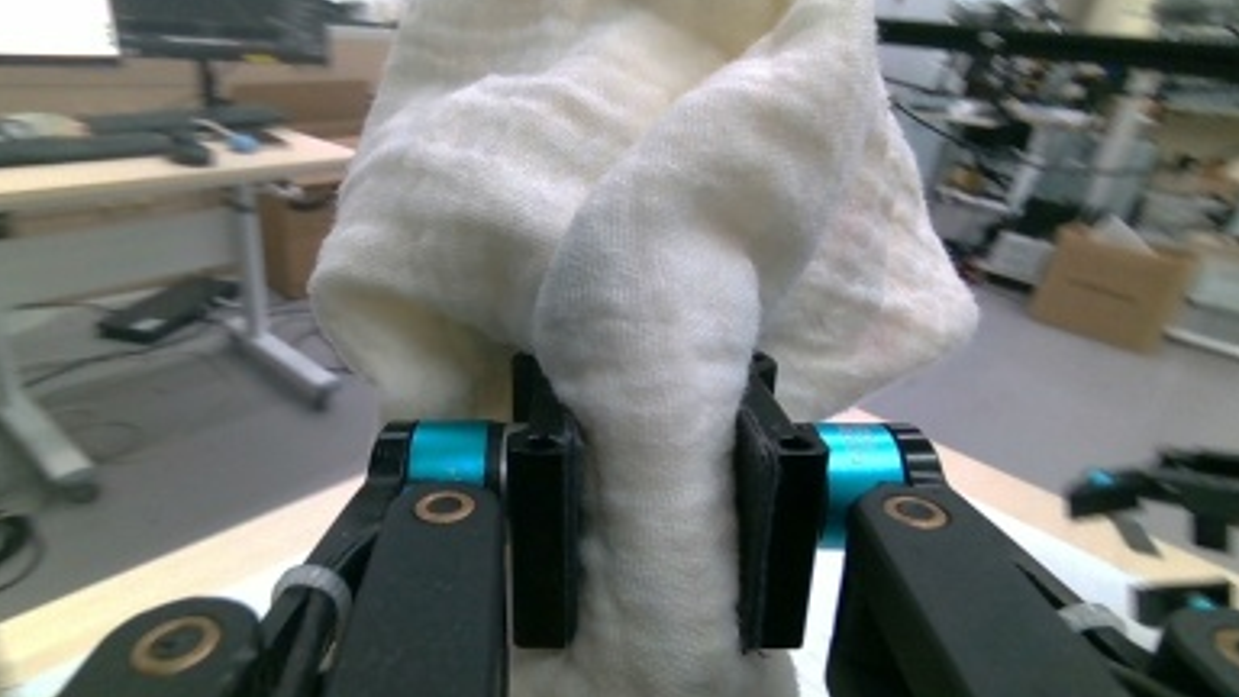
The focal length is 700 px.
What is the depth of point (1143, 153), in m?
3.09
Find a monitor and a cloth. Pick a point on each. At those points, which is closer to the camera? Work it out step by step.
Monitor: pixel (204, 17), depth ≈ 151.6 cm
Cloth: pixel (630, 195), depth ≈ 8.7 cm
Compare the depths: 8.7 < 151.6
Answer: cloth
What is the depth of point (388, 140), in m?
0.12
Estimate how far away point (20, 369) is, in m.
1.84
